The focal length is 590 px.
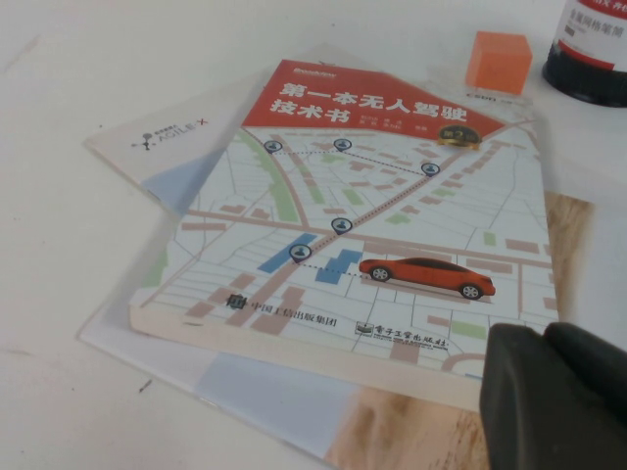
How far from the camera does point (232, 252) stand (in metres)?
0.29

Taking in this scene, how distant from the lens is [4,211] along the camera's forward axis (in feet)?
1.11

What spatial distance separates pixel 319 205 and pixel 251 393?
116mm

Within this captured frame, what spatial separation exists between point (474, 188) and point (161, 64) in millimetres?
276

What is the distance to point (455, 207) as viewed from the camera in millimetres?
320

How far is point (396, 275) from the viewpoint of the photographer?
0.28m

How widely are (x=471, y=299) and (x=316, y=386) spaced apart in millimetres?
79

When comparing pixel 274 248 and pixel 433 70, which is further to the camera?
pixel 433 70

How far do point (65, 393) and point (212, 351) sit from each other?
0.06m

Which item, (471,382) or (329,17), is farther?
(329,17)

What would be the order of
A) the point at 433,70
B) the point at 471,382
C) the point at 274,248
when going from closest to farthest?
1. the point at 471,382
2. the point at 274,248
3. the point at 433,70

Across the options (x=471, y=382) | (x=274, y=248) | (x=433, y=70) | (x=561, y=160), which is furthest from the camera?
(x=433, y=70)

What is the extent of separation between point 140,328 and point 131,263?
4.9cm

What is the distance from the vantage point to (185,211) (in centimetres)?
33.4

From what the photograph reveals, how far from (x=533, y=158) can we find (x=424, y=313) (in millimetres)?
154

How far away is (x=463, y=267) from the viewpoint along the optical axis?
11.06 inches

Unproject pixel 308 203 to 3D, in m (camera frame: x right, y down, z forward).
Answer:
(-0.004, -0.021, 0.323)

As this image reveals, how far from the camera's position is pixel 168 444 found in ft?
0.77

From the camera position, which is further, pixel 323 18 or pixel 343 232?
pixel 323 18

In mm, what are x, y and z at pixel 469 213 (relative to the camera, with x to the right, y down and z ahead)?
(81, -14, 315)

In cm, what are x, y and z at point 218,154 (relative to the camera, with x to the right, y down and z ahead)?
(-6.1, -5.5, 37.8)

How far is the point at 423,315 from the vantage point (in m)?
0.26

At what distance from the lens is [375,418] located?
236 mm
